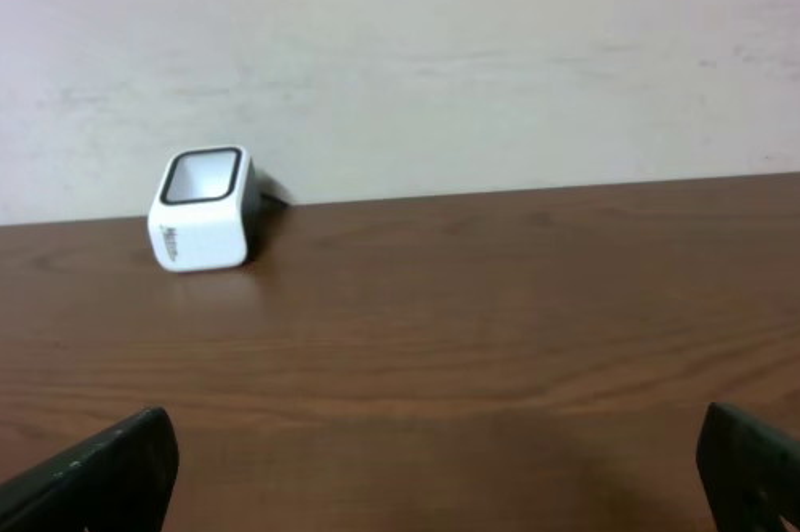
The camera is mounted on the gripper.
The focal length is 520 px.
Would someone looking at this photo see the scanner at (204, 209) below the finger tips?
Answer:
no
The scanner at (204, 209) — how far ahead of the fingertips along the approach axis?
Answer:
0.39 m
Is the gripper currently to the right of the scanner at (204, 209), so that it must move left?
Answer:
yes
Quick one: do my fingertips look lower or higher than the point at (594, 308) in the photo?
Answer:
lower
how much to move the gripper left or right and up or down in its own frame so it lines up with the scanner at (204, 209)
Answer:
0.21 m to the left, 0.08 m down
